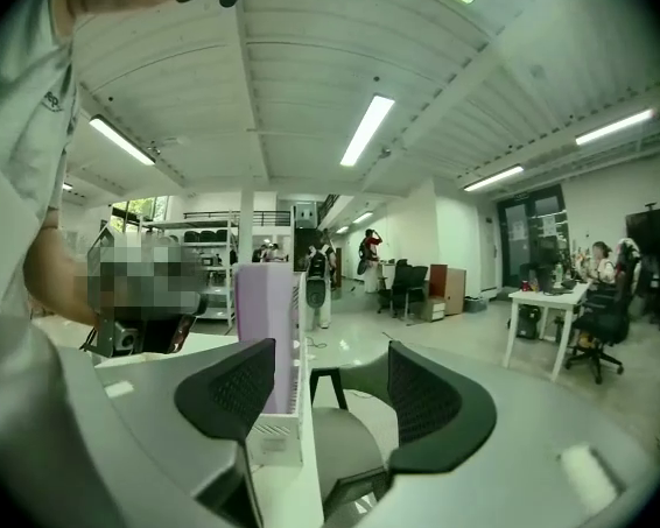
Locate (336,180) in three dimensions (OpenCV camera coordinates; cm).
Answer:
(14.7, -187.5, 368.8)

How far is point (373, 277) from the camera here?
14.669ft

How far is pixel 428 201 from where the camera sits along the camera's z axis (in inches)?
130.92

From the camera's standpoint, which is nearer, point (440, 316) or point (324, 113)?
point (324, 113)

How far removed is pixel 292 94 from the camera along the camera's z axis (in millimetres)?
1434

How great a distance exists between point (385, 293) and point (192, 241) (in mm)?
3903

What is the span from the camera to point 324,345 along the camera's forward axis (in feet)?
7.300

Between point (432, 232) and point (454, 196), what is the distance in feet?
3.448

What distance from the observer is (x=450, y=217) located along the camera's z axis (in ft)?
10.596

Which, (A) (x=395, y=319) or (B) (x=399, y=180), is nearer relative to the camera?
(A) (x=395, y=319)

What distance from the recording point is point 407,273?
3.252 meters

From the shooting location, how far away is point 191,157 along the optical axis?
2.302 meters

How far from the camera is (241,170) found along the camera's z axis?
3.033m

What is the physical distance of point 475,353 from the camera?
165.2 centimetres

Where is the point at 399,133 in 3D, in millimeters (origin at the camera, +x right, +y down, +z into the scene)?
(1003, -1857, 2061)

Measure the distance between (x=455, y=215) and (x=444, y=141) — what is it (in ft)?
5.621

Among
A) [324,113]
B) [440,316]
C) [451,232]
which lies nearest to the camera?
[324,113]

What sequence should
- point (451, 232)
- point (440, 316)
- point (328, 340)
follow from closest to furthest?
point (328, 340), point (440, 316), point (451, 232)

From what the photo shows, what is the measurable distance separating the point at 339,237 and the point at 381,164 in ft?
10.999

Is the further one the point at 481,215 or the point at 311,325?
the point at 481,215

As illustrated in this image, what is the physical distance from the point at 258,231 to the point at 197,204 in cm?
314.5

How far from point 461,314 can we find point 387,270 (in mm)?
2048

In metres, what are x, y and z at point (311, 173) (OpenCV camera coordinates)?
(-0.369, -1.869, 3.347)
